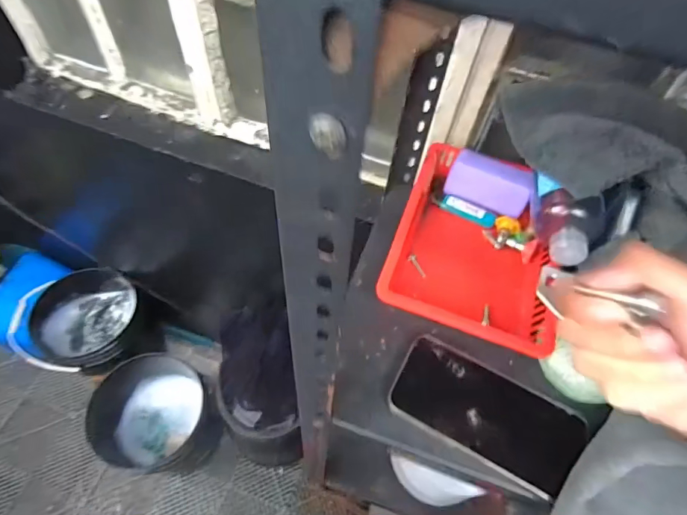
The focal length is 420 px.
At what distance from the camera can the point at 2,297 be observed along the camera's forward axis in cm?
136.3

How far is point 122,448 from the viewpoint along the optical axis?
1.25 metres

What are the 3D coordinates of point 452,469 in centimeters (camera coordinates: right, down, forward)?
(8.8, 17.1, 33.7)

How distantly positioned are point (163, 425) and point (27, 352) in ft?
1.49

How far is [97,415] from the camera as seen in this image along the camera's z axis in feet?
4.01

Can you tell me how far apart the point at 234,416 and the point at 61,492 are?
814 mm

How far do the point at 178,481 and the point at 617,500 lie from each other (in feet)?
4.57

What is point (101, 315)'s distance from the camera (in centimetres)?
137.9

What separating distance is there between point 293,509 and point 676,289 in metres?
1.39

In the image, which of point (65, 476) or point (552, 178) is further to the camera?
point (65, 476)

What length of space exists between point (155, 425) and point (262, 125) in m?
1.05

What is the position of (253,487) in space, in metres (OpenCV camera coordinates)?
(-0.293, 0.747, 1.358)

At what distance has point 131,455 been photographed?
4.097ft

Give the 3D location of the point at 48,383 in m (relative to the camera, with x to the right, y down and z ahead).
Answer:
(-1.089, 0.464, 1.539)

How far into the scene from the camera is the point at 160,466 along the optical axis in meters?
1.23

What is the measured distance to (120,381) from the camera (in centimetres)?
132.0

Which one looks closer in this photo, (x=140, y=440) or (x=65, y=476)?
(x=140, y=440)

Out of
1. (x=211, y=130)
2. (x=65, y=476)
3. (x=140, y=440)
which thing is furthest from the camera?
(x=65, y=476)

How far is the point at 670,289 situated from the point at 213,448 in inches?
58.60

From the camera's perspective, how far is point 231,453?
4.594 feet

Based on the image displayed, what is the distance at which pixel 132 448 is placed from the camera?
125.3cm

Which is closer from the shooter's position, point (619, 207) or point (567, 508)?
point (567, 508)

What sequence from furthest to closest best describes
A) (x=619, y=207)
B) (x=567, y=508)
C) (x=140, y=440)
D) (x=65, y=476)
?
(x=65, y=476)
(x=140, y=440)
(x=619, y=207)
(x=567, y=508)
